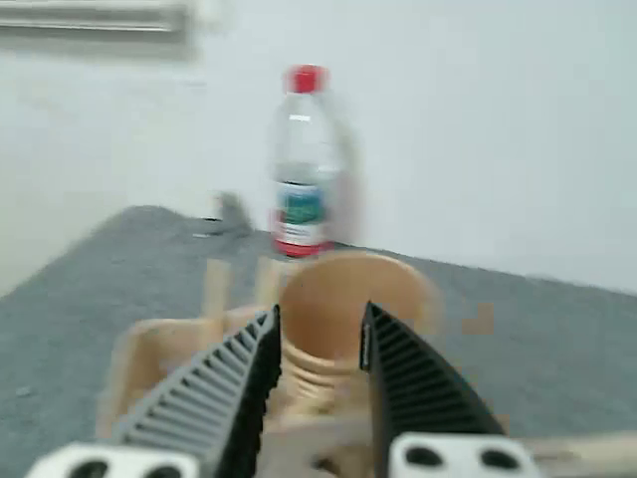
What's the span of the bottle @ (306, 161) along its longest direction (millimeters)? 189 mm
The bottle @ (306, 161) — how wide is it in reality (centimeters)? 6.2 cm
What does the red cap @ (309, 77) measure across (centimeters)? 3.0 cm
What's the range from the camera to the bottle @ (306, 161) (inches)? 16.9 in
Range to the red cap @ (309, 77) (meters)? 0.394 m
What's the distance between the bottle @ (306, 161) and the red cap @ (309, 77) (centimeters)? 7.6 cm
